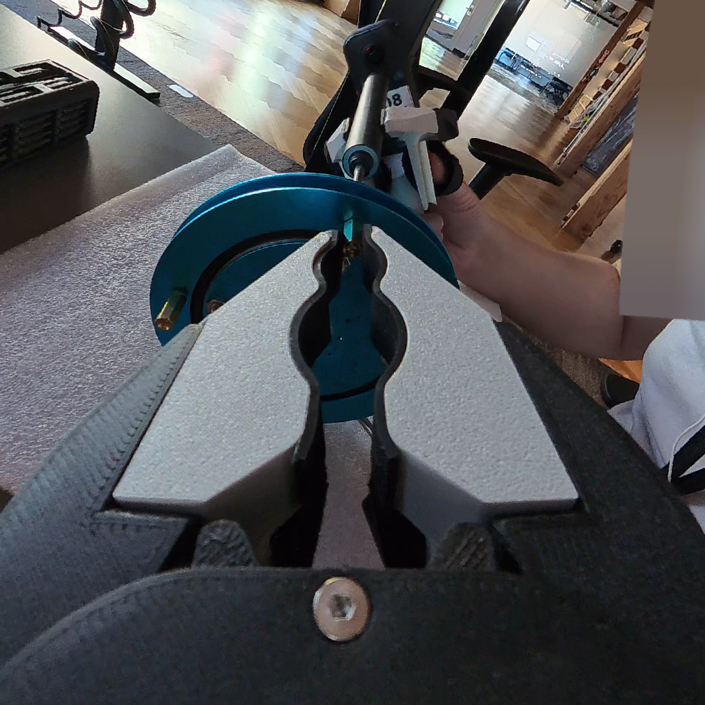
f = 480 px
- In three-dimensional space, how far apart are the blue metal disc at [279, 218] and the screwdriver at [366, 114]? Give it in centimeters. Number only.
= 9.9
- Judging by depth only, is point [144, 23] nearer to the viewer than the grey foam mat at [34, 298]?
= No.
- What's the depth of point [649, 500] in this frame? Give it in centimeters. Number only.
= 6.8
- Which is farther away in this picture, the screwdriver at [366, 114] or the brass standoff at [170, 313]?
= screwdriver
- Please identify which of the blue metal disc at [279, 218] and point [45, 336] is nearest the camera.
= blue metal disc at [279, 218]
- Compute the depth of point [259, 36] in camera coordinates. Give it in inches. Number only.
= 134.0
